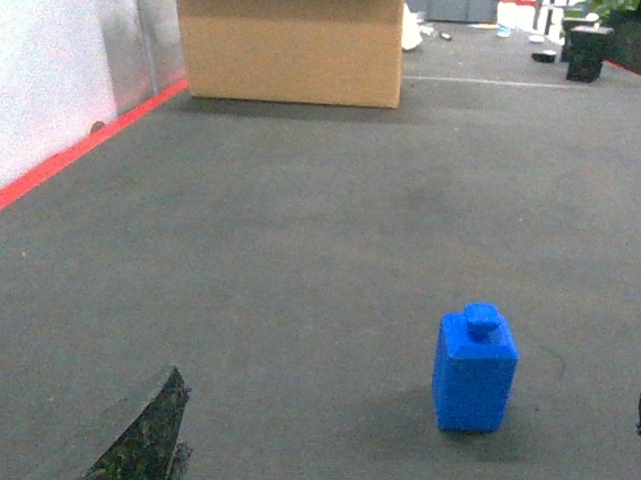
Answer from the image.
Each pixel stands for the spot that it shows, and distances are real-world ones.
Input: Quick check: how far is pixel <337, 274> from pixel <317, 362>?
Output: 141 millimetres
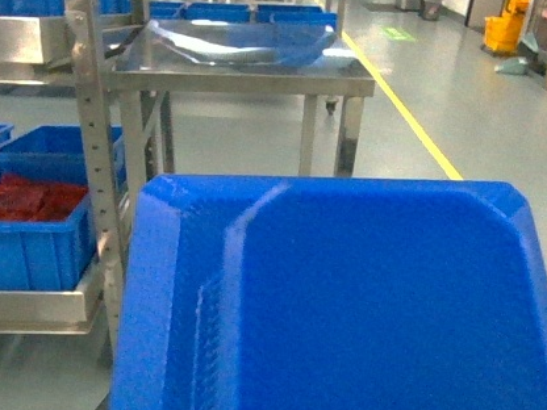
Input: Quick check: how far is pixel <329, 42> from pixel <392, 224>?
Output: 1425 millimetres
